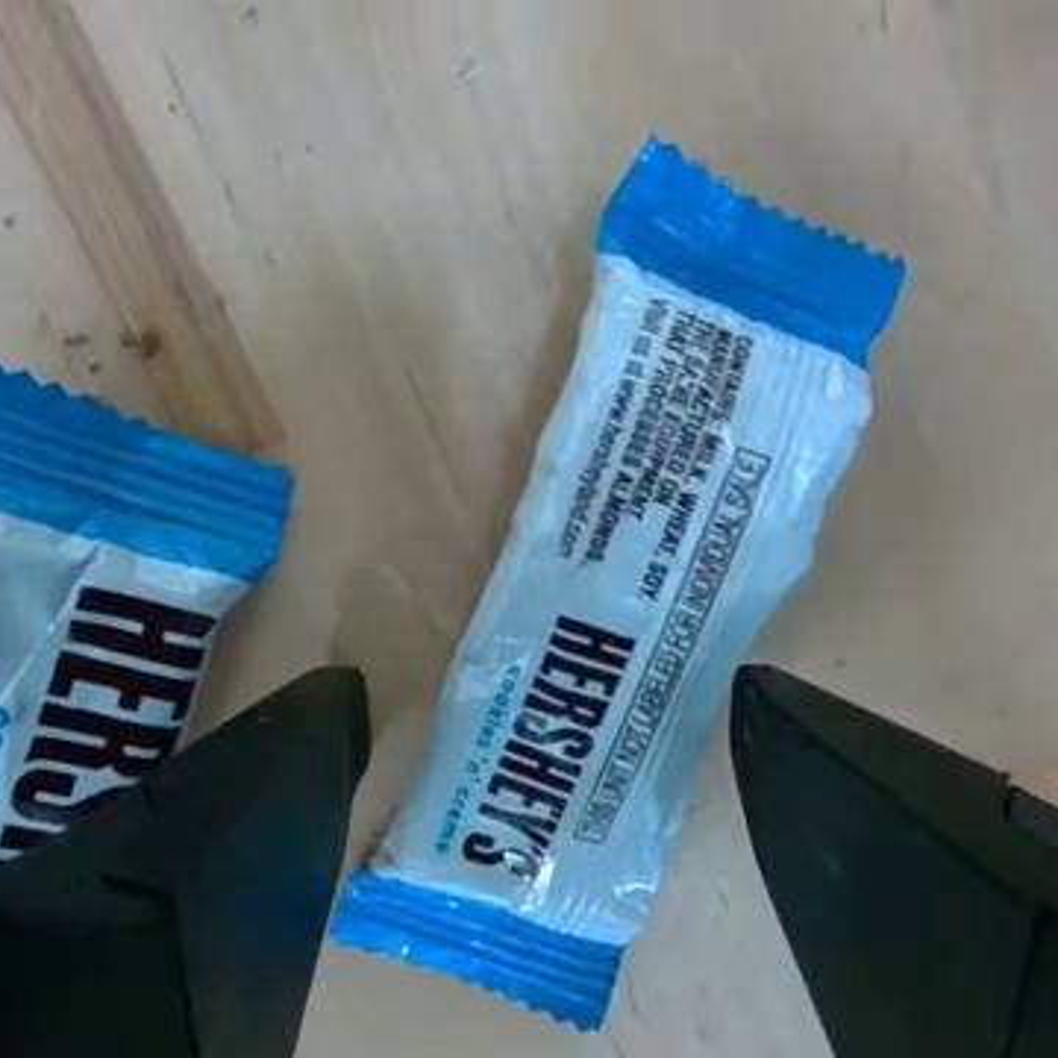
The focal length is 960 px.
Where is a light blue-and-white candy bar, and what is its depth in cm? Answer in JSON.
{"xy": [639, 706], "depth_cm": 9.7}
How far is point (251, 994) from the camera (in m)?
0.07
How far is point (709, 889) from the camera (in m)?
0.12
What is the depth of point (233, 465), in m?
0.09
